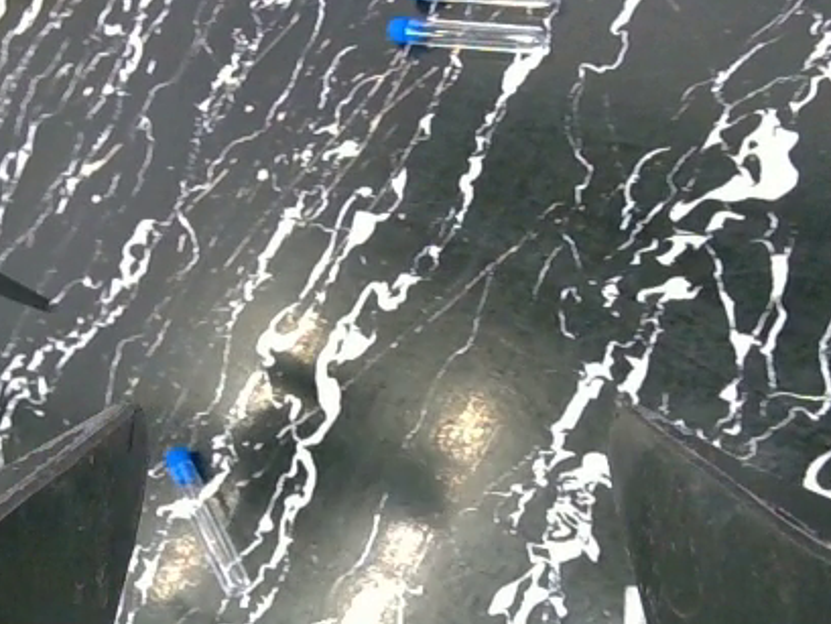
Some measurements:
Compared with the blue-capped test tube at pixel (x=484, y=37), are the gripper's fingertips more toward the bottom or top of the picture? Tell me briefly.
The gripper's fingertips are closer to the bottom edge than the blue-capped test tube at pixel (x=484, y=37).

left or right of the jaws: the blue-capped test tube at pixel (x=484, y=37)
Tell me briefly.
Pretty sure it's right.

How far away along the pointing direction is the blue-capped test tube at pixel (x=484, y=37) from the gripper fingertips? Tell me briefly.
11.4 inches from the fingertips.

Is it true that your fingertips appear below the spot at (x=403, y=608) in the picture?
No.

